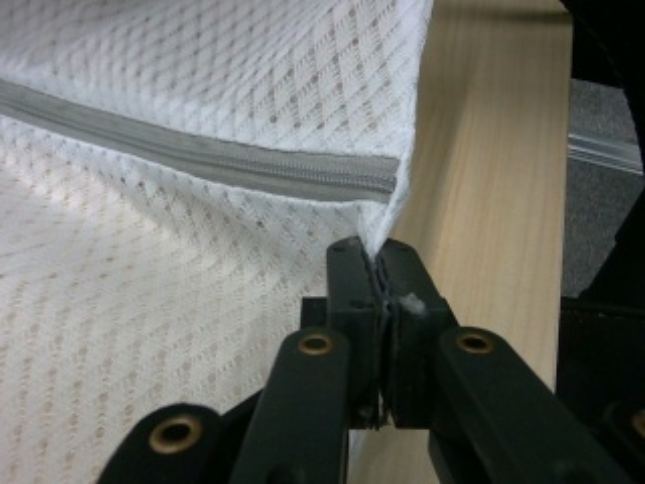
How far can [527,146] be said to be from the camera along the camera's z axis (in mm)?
170

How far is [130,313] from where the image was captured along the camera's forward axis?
11.4 centimetres

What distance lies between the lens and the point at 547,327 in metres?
0.13

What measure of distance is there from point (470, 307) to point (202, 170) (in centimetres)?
9.1

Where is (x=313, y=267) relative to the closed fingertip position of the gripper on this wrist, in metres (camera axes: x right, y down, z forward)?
(-0.015, -0.001, 0.006)

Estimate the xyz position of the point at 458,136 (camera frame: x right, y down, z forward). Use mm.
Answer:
(54, -42, 173)

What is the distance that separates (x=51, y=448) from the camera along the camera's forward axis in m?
0.11

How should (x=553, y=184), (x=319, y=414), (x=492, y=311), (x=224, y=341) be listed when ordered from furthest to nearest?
1. (x=553, y=184)
2. (x=492, y=311)
3. (x=224, y=341)
4. (x=319, y=414)

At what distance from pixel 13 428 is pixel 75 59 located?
0.422ft

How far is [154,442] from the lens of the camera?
0.169 ft

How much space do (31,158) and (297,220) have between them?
0.354ft

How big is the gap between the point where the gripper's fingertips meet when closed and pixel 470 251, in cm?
4.7

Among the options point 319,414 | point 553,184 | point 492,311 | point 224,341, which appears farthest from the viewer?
point 553,184

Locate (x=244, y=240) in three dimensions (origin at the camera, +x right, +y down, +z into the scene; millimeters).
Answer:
(-22, 0, 128)

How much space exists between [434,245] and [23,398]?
12.5 cm

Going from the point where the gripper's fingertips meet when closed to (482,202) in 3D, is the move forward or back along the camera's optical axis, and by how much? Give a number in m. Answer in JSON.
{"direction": "forward", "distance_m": 0.041}

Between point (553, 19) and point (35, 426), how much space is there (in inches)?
10.68

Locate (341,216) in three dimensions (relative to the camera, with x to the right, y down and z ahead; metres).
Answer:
(0.005, -0.007, 0.117)

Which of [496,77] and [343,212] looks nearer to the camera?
[343,212]

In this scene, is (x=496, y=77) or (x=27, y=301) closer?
(x=27, y=301)

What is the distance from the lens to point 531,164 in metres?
0.17

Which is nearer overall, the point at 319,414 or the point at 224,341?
the point at 319,414

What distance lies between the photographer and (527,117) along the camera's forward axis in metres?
0.18

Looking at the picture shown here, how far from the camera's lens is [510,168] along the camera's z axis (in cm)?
16.4

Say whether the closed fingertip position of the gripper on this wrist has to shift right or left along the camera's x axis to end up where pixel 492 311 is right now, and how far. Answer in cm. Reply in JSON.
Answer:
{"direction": "right", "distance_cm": 3.9}

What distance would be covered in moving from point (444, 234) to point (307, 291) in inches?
2.17

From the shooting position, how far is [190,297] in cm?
11.7
